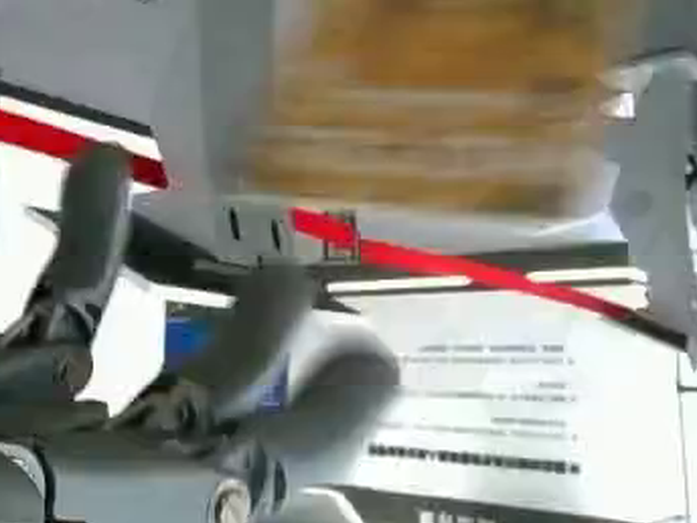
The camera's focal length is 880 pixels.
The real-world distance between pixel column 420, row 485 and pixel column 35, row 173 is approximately 17.3 feet.
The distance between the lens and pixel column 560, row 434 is 25.0 feet.
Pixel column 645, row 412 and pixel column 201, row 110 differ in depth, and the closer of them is pixel column 201, row 110.
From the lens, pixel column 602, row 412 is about 24.8 feet away.
